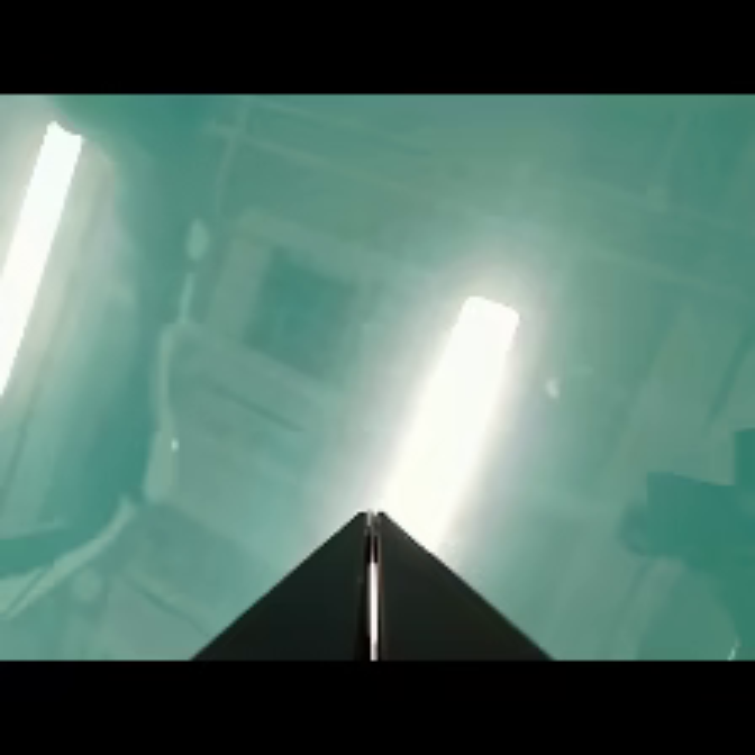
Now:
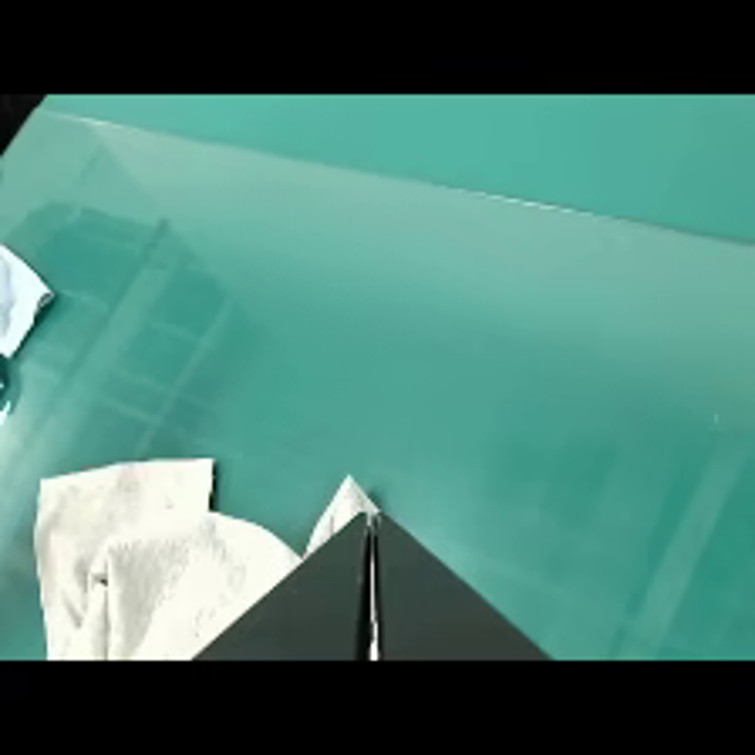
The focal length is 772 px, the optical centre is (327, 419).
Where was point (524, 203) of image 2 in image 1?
out of view
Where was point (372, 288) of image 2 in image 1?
out of view
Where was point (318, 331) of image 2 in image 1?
out of view
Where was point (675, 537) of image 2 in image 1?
out of view
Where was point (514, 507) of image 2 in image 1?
[601, 181]
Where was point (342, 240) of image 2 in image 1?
out of view
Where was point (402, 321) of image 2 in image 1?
out of view
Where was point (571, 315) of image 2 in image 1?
out of view
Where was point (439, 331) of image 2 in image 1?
out of view
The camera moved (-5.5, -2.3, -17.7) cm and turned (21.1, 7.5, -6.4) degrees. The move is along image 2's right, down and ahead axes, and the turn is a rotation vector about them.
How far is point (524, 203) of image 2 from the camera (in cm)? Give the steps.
Match in image 1: out of view, so can't triangulate
Estimated depth: about 67.8 cm
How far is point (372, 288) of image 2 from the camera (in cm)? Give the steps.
Match in image 1: out of view, so can't triangulate
Estimated depth: about 69.5 cm
